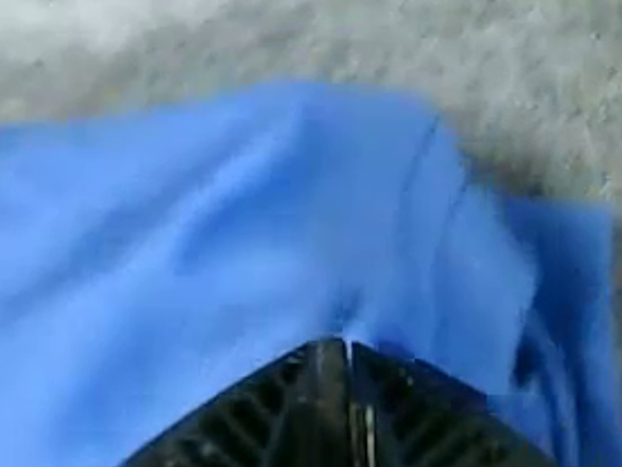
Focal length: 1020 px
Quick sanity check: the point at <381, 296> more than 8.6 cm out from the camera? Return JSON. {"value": true}
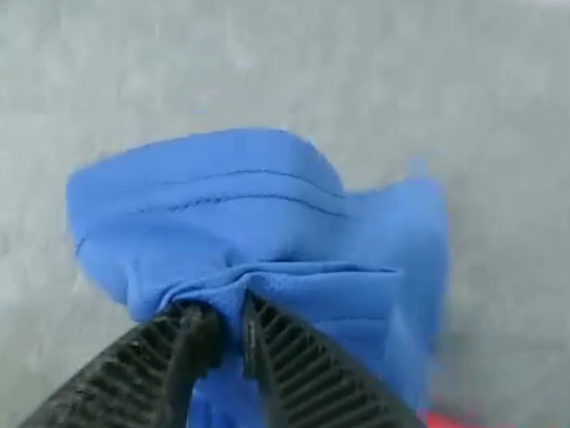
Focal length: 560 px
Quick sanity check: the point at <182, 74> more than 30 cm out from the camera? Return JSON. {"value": true}
